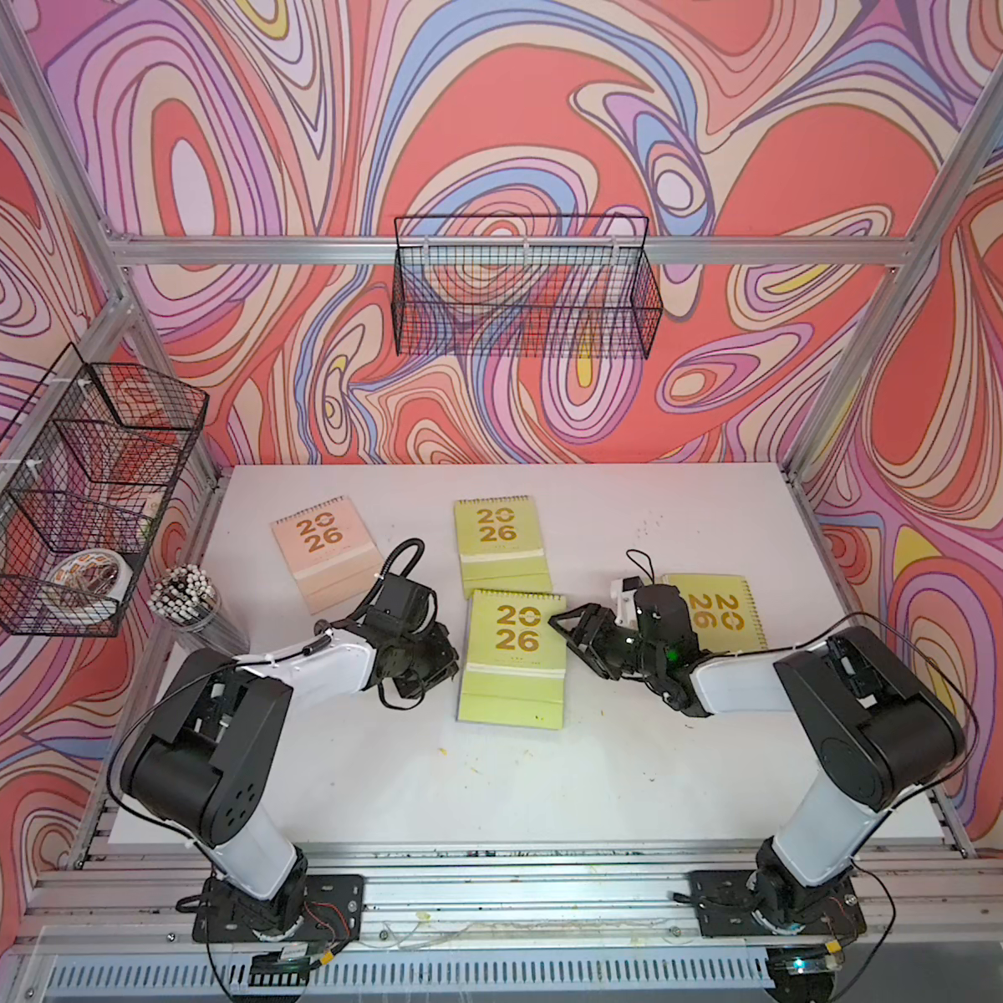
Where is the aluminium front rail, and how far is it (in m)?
(443, 924), 0.742 m
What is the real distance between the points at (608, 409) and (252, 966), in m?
1.005
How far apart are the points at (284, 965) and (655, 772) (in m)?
0.525
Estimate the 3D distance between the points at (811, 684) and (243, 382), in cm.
99.8
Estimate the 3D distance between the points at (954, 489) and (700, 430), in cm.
43.8
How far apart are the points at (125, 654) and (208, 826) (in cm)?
64.9
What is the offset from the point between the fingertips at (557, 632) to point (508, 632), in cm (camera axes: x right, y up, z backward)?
-7.6, -0.1, -0.5
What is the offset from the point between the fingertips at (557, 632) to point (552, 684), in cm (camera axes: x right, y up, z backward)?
-1.3, -7.2, 3.8
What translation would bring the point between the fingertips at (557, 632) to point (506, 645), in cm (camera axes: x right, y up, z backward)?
-8.1, -1.8, 1.4
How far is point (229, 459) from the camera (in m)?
1.247
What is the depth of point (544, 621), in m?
0.957
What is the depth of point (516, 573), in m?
1.080
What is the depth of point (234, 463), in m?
1.250
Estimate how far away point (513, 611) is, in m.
0.971
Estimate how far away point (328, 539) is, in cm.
109.7
